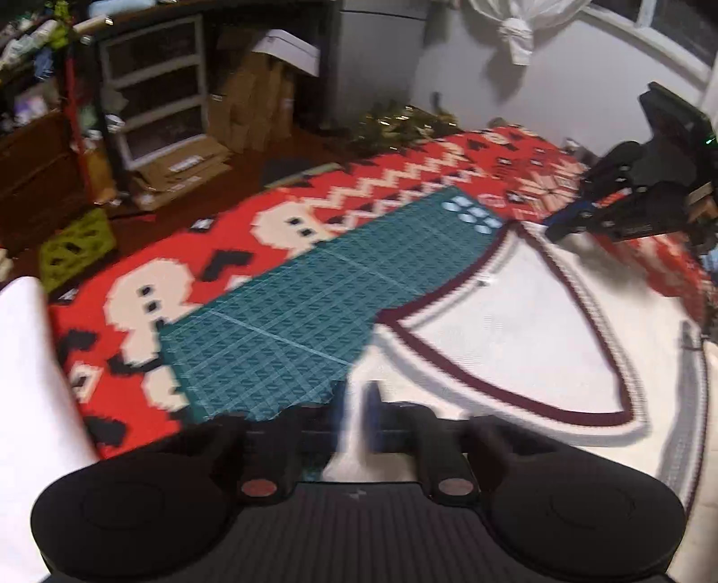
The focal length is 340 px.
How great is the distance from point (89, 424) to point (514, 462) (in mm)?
215

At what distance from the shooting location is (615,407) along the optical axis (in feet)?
0.578

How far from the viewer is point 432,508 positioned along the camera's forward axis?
2.16 inches

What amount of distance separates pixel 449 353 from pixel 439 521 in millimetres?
149

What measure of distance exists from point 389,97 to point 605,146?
107.3 cm

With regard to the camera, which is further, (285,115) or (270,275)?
(285,115)

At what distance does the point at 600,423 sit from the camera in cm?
16.9

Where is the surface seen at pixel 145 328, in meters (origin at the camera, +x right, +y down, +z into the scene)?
(-0.141, 0.010, 0.188)

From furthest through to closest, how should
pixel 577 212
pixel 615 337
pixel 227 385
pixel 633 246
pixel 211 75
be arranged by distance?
pixel 211 75 → pixel 633 246 → pixel 577 212 → pixel 615 337 → pixel 227 385

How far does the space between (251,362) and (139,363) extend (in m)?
0.075

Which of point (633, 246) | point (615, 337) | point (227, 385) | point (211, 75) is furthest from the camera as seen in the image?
point (211, 75)

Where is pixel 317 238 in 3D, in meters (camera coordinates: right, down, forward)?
(-0.032, -0.058, 0.254)

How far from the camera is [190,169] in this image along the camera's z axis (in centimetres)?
113.8

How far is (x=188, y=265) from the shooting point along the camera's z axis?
0.737 ft

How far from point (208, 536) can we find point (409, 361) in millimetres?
151

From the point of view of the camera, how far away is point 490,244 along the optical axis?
263mm

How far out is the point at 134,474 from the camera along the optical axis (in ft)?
0.180

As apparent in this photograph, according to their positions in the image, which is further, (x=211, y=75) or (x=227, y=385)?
(x=211, y=75)

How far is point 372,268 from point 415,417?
0.154m

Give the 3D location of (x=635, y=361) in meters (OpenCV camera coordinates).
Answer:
(0.224, 0.039, 0.200)

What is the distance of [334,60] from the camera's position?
1.118 meters

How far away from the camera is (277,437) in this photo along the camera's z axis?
8.1 centimetres

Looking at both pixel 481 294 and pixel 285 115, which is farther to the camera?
pixel 285 115
